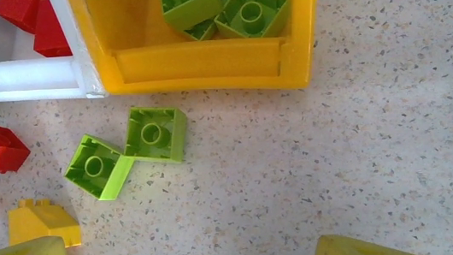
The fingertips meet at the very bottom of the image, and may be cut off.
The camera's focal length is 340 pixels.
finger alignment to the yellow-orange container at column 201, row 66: Right 0.3 in, up 0.9 in
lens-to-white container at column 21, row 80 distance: 8.7 in
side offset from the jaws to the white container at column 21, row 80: Left 4.3 in
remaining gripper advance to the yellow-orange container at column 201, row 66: 4.4 in
